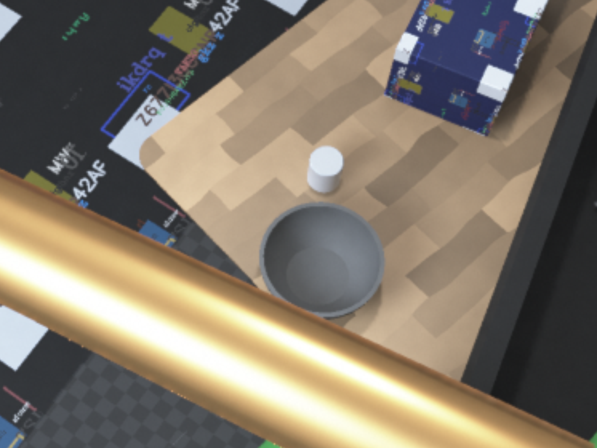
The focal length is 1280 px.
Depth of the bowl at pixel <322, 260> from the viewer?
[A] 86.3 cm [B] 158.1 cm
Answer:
A
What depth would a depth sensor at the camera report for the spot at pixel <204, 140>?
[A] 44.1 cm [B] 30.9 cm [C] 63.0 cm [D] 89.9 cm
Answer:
D
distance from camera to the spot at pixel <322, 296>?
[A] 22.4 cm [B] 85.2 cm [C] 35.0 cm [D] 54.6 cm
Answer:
B
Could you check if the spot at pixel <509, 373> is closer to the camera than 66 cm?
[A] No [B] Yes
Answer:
A
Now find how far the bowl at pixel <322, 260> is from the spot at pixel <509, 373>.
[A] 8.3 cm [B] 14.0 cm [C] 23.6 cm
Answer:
B
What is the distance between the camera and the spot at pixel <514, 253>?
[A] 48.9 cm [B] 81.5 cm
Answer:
B
